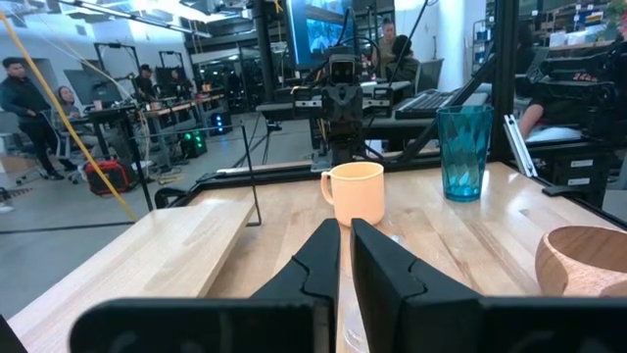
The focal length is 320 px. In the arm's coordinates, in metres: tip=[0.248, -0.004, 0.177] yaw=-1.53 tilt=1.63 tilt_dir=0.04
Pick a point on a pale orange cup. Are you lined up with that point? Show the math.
Pale orange cup: pixel (358, 197)
Going straight down, the gripper lands: below the picture
Error right in the picture ≈ 0.038 m
Error up in the picture ≈ 0.355 m
Picture right, in the arm's axes = (cos(yaw), sin(yaw)) = (cos(-1.53), sin(-1.53)) = (0.041, -0.999)
Picture up, in the arm's axes = (-sin(yaw), cos(yaw)) = (0.999, 0.041)
Move = error right × picture right + error up × picture up = 0.038 × (0.041, -0.999) + 0.355 × (0.999, 0.041) = (0.356, -0.023) m
New position = tip + move = (0.248, -0.004) + (0.356, -0.023) = (0.604, -0.027) m
Distance to move = √(0.356² + (-0.023)²) = 0.357 m
Lined up (within 0.02 m)? 0.357 ≥ 0.02, so no
